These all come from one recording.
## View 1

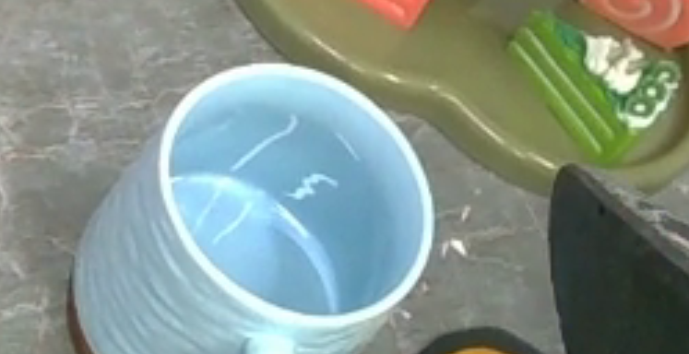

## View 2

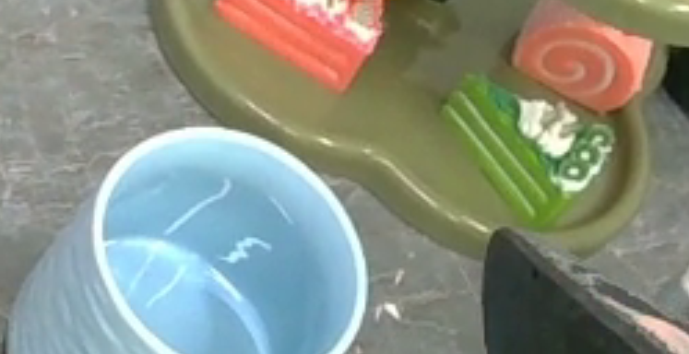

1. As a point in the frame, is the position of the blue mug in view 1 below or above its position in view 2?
above
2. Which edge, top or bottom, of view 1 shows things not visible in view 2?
bottom
